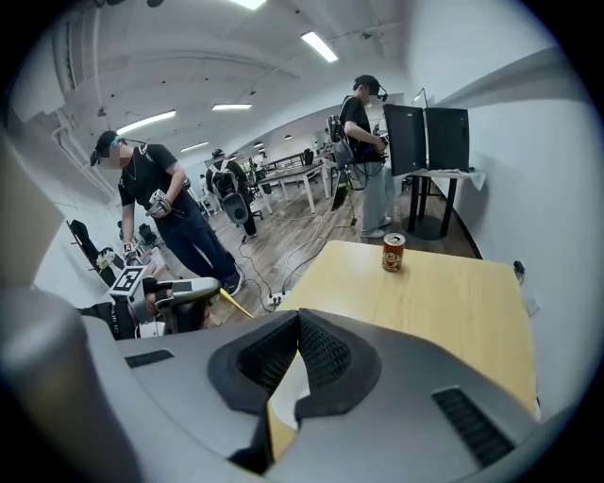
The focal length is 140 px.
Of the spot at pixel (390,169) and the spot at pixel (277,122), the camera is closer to the spot at pixel (390,169).
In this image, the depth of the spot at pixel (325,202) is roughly 273.6 cm.
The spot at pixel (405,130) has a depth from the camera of 67.0 cm.
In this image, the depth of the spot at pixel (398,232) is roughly 145.1 cm.
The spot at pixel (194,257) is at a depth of 116.2 cm.
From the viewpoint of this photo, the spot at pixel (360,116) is 87.1 cm away.
